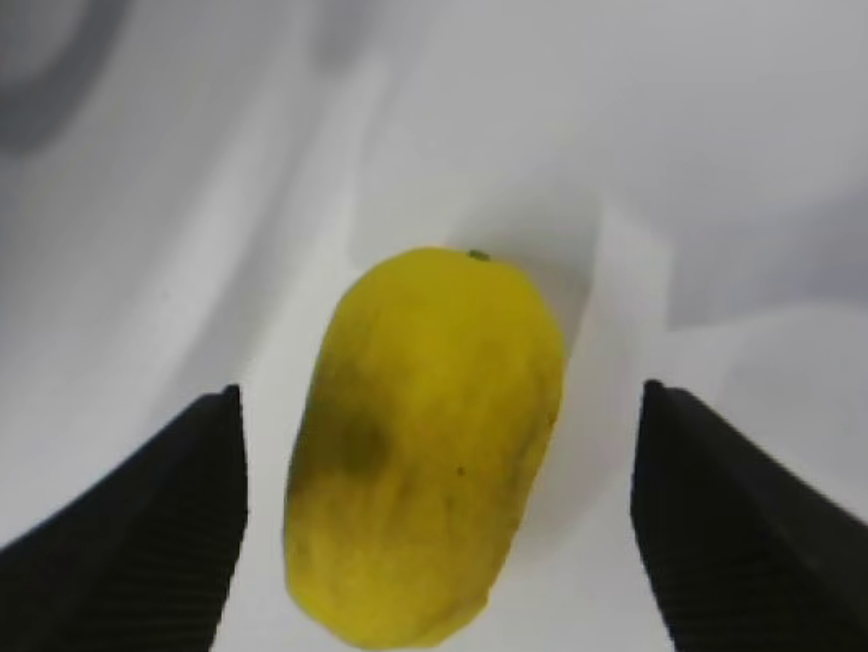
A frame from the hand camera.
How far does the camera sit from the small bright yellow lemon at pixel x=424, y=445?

11.2 cm

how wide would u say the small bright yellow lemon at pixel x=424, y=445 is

3.7 cm

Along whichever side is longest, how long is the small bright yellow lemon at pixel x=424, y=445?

6.2 cm

